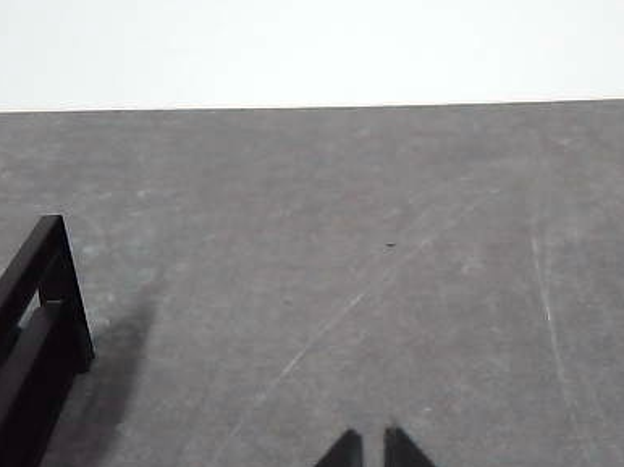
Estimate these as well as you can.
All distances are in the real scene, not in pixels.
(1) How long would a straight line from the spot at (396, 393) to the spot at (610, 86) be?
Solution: Approx. 50.8 cm
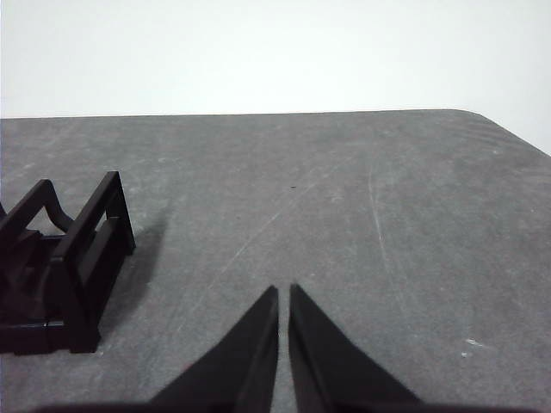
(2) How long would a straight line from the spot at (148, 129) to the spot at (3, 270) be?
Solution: Approx. 42.3 cm
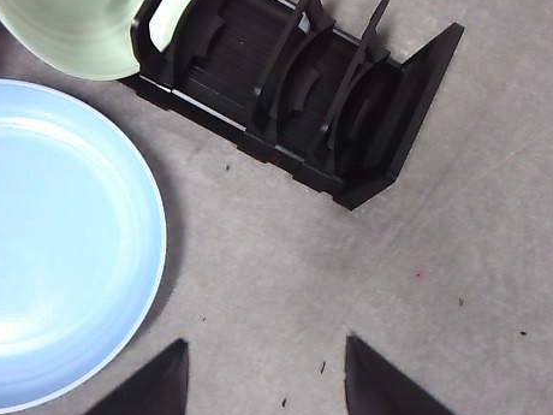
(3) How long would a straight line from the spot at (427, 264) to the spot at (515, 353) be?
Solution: Approx. 9.0 cm
